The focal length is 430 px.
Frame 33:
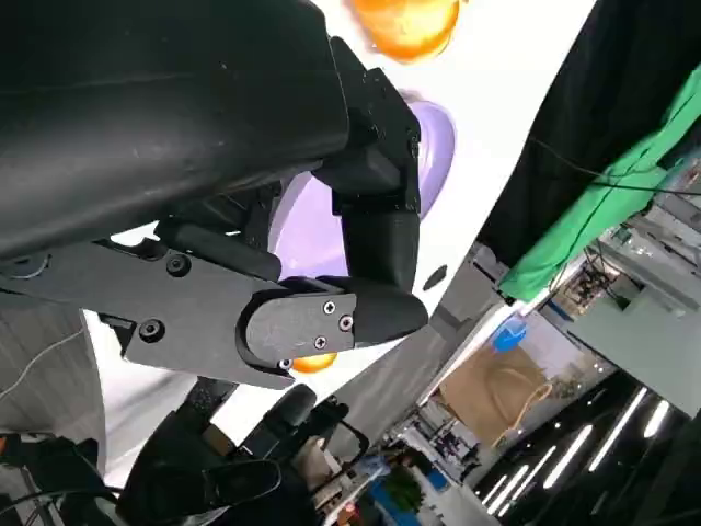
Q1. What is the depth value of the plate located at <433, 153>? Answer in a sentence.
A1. The plate located at <433, 153> has a depth from the camera of 0.37 m.

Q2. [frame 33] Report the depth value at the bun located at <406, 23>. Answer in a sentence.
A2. Looking through the camera, the bun located at <406, 23> is about 0.22 m away.

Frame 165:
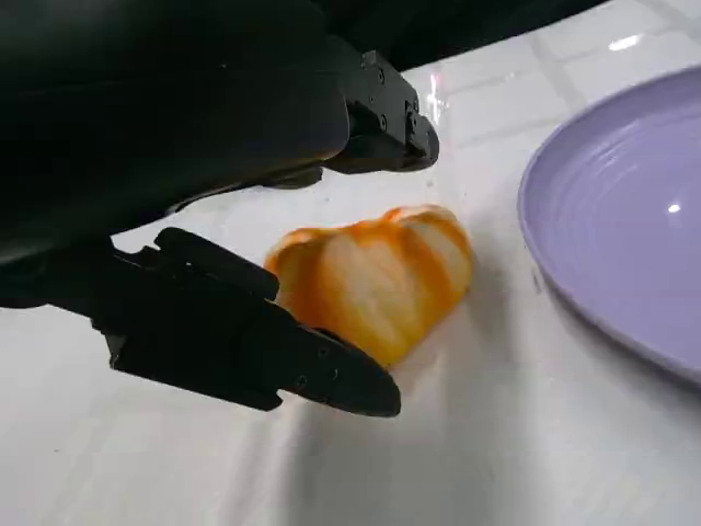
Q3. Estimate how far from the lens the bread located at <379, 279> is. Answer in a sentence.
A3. The bread located at <379, 279> lies at roughly 0.17 m from the camera.

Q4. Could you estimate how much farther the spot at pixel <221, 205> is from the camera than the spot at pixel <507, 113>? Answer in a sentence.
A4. Taking the spot at pixel <507, 113> as the reference, the spot at pixel <221, 205> is farther away by 0.05 m.

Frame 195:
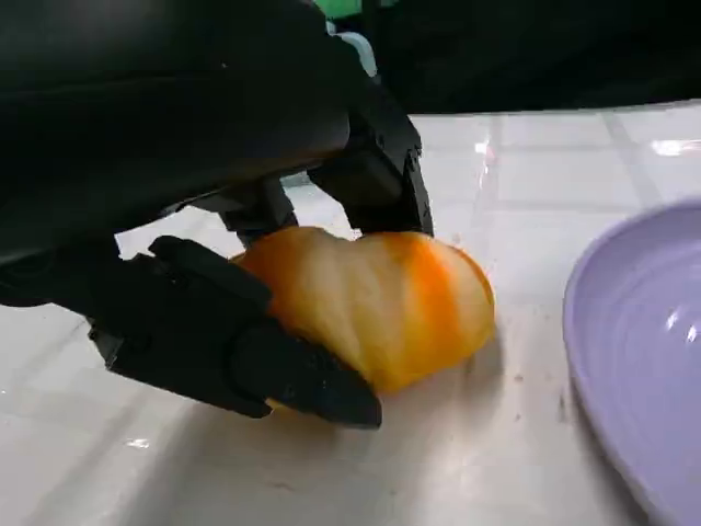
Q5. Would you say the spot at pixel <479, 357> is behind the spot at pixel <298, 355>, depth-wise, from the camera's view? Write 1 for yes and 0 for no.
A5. 1

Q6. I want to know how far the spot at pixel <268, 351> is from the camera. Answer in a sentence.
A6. The camera depth at the spot at pixel <268, 351> is 0.10 m.

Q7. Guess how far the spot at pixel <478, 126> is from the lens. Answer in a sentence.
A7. The camera depth at the spot at pixel <478, 126> is 0.37 m.

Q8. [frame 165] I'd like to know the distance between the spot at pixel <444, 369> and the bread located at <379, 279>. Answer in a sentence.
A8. The vector from the spot at pixel <444, 369> to the bread located at <379, 279> has a length of 0.05 m.

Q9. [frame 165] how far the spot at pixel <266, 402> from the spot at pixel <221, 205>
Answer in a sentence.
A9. As the crow flies, the spot at pixel <266, 402> to the spot at pixel <221, 205> is 0.30 m.

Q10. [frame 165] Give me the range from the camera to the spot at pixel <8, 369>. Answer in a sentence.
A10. The camera sees the spot at pixel <8, 369> at a depth of 0.29 m.

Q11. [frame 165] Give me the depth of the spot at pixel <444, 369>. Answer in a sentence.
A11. The distance from the camera to the spot at pixel <444, 369> comes out to 0.18 m.

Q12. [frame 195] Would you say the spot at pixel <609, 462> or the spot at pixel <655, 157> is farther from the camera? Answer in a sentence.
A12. Comparing how far the spot at pixel <609, 462> and the spot at pixel <655, 157> are from the camera, the farther is the spot at pixel <655, 157>.

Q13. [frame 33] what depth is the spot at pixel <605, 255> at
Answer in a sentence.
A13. By my estimate, the spot at pixel <605, 255> is 1.32 m from the camera.

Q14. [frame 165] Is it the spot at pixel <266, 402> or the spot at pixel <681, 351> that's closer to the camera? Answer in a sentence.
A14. Looking at the spot at pixel <266, 402> and the spot at pixel <681, 351>, what sits nearer the lens is the spot at pixel <266, 402>.

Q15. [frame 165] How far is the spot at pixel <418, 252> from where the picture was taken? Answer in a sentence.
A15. The z-distance from the camera to the spot at pixel <418, 252> is 0.18 m.

